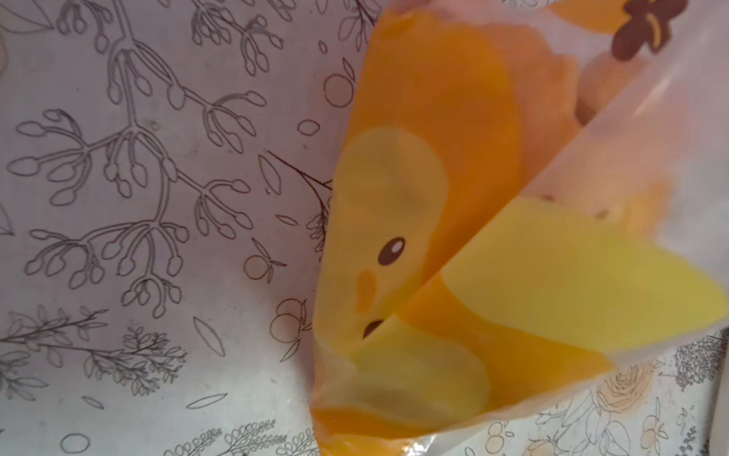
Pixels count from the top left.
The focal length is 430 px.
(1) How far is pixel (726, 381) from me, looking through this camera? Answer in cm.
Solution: 20.5
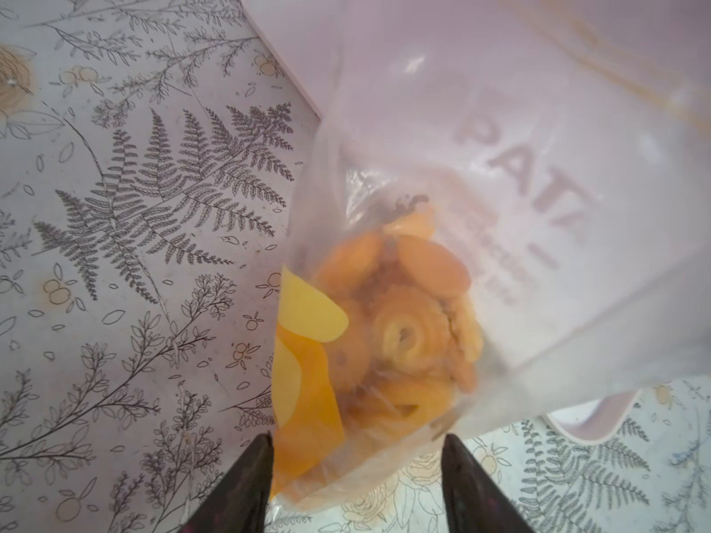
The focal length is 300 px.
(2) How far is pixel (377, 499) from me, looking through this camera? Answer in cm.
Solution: 15.8
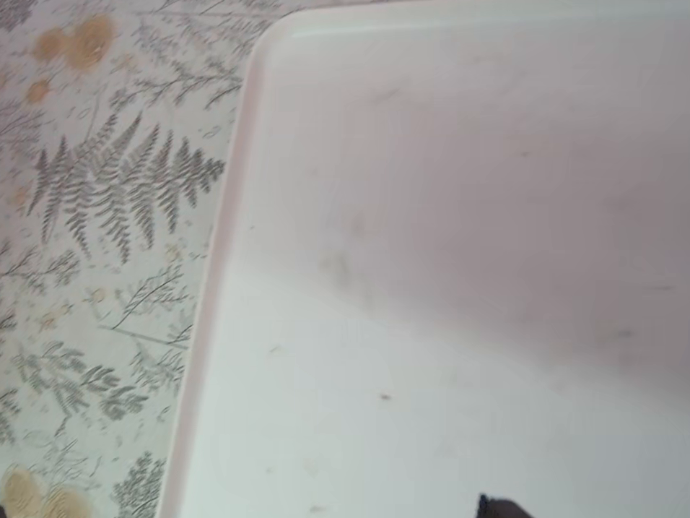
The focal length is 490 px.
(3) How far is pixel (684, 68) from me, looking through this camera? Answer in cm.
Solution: 26.6
